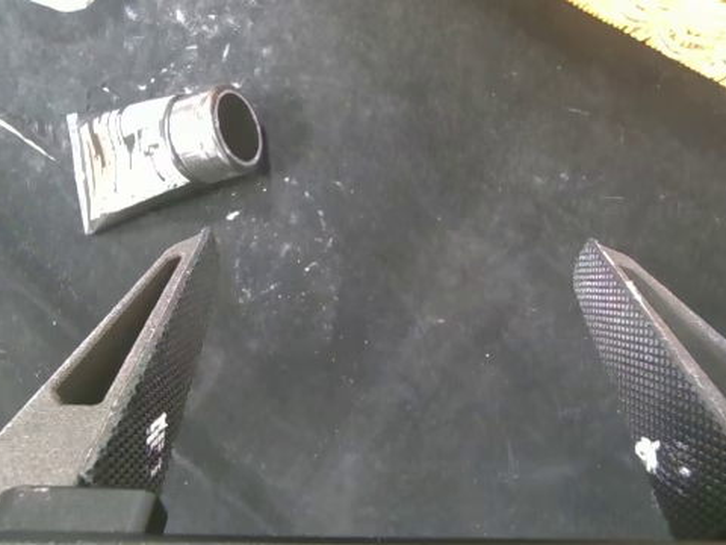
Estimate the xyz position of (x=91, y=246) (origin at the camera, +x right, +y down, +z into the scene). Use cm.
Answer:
(-17.4, -1.7, 31.2)

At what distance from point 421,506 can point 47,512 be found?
244mm

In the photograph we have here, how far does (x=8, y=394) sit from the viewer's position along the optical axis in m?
0.322

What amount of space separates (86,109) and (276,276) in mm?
166

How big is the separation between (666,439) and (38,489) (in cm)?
10.5

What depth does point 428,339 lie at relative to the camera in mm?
270

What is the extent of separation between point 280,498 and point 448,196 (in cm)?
20.1

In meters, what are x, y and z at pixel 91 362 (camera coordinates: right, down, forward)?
(-0.048, 0.016, 0.086)

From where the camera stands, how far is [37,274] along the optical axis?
1.044 ft

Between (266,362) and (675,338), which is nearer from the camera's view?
(675,338)

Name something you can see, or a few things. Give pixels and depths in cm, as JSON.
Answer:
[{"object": "tube", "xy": [167, 153], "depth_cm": 25.4}]

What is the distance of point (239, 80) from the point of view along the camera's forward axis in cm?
29.0

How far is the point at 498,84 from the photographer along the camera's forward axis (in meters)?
0.259

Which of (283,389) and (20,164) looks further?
(20,164)

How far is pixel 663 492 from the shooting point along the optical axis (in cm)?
9.3

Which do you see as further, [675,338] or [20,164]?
[20,164]

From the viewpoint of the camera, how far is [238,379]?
11.56 inches

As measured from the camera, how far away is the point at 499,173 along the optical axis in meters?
0.260
